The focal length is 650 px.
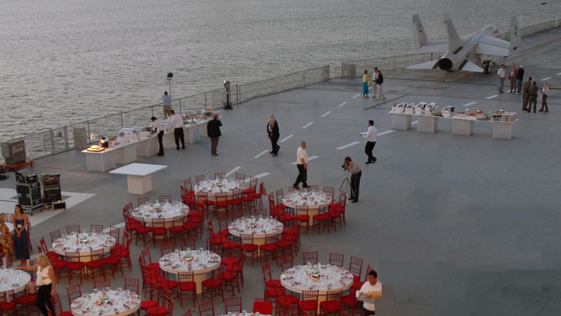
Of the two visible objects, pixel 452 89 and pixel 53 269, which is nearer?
pixel 53 269

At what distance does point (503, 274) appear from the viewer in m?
11.8

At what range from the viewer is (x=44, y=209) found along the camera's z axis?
65.4 ft

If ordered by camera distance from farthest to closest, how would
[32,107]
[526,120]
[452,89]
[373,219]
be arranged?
1. [32,107]
2. [452,89]
3. [526,120]
4. [373,219]

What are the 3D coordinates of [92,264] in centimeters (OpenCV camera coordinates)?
(-432, 244, 1498)

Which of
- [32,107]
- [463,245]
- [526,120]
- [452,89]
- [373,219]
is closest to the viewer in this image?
[463,245]

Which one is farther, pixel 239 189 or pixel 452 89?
pixel 452 89

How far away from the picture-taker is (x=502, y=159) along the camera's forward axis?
78.1ft

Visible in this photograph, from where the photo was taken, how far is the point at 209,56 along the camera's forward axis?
255 ft

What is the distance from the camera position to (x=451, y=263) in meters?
11.5

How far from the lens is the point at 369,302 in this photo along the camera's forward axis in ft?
38.5

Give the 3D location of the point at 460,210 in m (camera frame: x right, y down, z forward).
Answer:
(4.02, 1.17, 14.52)

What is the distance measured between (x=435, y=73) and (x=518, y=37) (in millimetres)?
9964

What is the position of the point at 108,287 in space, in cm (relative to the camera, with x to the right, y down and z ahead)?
(-364, 273, 1382)

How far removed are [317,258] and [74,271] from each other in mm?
5785

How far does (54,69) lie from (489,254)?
6473 cm

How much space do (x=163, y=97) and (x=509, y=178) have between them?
15.9 m

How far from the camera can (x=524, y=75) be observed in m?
42.1

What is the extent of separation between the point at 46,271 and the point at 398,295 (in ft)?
21.7

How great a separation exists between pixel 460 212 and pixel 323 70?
28.5 metres

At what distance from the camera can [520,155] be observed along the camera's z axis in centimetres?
2412

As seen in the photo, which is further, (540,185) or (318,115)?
(318,115)

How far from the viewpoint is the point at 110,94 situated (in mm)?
54938
